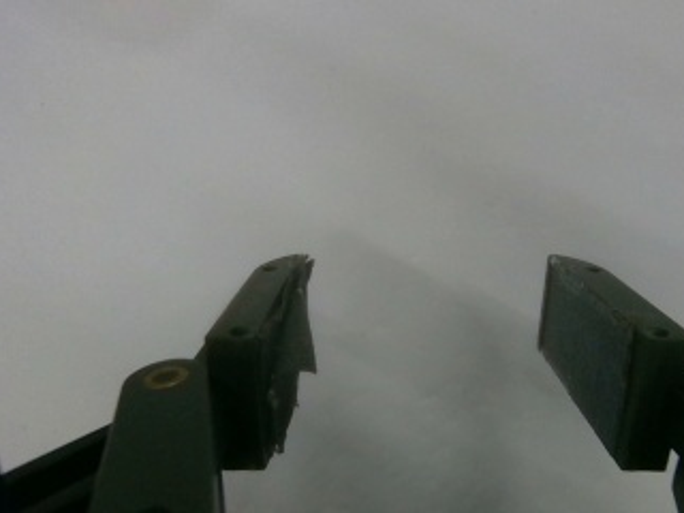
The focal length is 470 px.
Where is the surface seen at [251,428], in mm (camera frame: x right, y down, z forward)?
(-13, 26, 71)

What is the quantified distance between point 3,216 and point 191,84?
0.066m

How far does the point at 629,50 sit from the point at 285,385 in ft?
0.496

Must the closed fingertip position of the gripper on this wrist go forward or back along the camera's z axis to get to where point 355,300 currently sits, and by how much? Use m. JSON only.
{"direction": "forward", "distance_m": 0.021}

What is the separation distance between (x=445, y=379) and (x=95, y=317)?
0.098m

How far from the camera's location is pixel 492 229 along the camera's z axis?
5.28 inches

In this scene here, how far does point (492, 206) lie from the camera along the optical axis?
0.445 ft

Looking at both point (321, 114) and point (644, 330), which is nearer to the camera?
point (644, 330)

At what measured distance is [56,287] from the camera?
13.6 cm

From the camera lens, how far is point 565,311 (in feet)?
0.289

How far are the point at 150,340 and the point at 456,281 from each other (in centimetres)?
8.7

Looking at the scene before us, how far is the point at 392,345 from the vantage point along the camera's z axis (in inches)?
5.08

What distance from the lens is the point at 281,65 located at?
5.79 inches

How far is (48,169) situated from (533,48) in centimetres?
15.4

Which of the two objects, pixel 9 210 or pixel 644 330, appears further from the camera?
pixel 9 210

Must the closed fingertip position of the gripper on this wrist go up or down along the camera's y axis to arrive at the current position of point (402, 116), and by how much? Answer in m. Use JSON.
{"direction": "up", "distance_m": 0.050}

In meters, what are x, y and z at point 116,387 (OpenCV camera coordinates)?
(-0.060, 0.035, 0.130)

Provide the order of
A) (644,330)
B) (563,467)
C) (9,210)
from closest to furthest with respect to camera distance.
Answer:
(644,330) < (563,467) < (9,210)

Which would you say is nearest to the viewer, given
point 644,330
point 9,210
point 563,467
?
point 644,330

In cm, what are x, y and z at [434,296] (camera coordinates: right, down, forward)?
(2.7, 1.1, 13.1)

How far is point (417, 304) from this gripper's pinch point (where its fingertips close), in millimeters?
21

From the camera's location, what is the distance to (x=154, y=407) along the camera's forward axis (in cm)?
6.2

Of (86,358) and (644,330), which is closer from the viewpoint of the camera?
(644,330)

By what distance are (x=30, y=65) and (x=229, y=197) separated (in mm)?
76

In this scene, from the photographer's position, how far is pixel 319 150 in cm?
14.1

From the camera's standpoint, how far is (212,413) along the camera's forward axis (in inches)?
2.53

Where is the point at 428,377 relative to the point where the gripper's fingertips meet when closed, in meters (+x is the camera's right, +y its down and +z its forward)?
(0.005, 0.027, 0.016)
